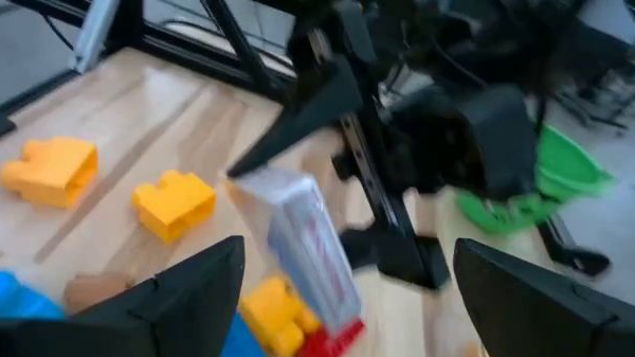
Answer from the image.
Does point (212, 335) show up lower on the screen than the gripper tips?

Yes

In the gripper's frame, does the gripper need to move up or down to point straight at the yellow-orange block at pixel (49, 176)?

Down

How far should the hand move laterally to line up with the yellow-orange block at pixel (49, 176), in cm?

Left 25.4 cm

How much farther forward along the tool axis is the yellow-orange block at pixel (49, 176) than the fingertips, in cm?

19.5 cm

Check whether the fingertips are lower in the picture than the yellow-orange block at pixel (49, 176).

Yes

